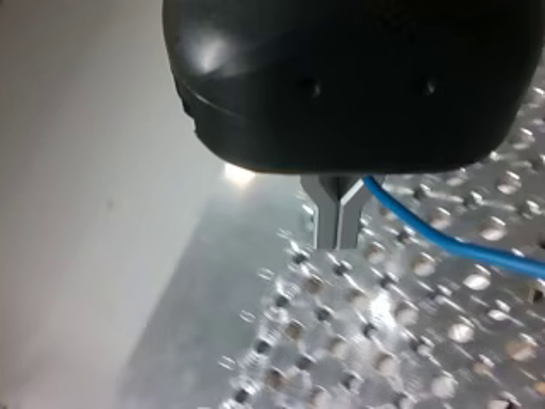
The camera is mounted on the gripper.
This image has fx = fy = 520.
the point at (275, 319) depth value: 211 mm
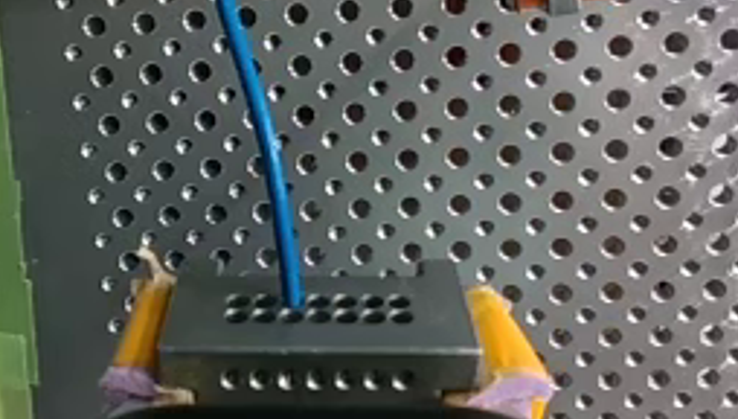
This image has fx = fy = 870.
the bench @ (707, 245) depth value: 360 mm
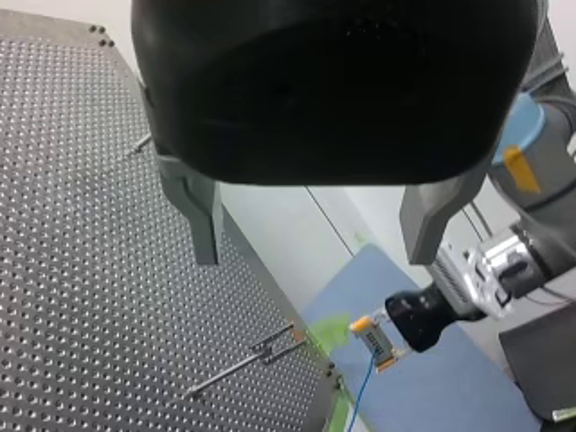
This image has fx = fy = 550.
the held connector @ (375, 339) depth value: 664 mm
